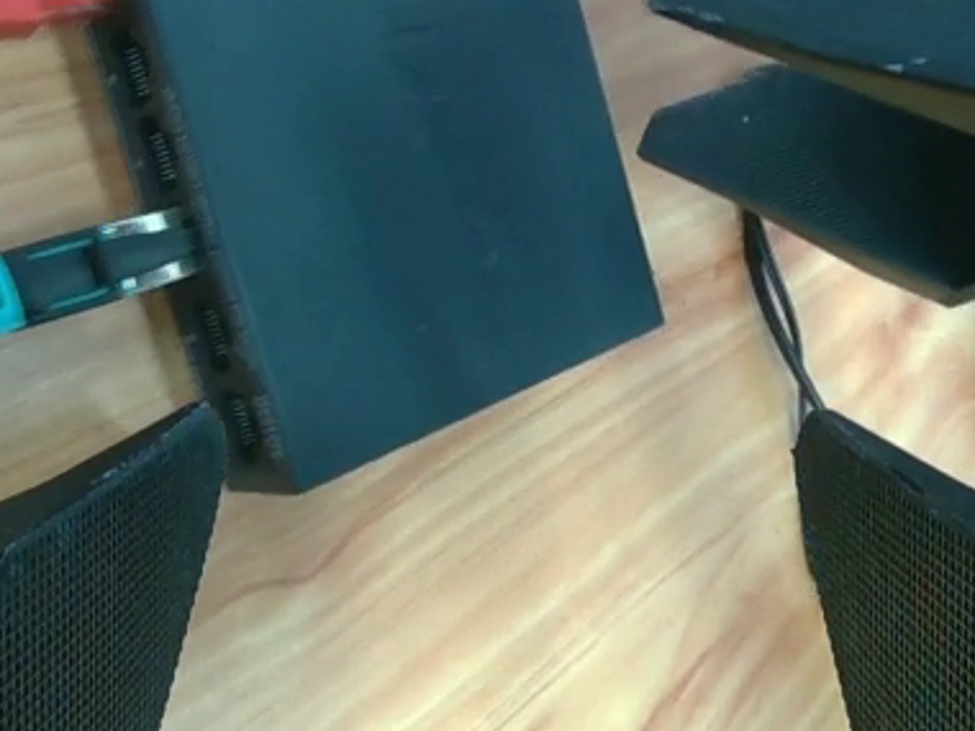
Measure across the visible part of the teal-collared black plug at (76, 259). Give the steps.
Real size ~ 1.1 cm
Edges: (69, 234), (89, 305)
Apparent size = sqrt((89 - 69)**2 + (305 - 234)**2) = 74 px
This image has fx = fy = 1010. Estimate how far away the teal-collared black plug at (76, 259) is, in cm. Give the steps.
Distance = focal length * real size / apparent size = 1010 * 1.1 / 74 = 15.0 cm
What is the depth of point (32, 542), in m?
0.09
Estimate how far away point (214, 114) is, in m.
0.16
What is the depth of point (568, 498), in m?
0.23
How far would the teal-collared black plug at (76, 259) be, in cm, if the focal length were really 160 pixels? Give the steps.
Distance = focal length * real size / apparent size = 160 * 1.1 / 74 = 2.4 cm
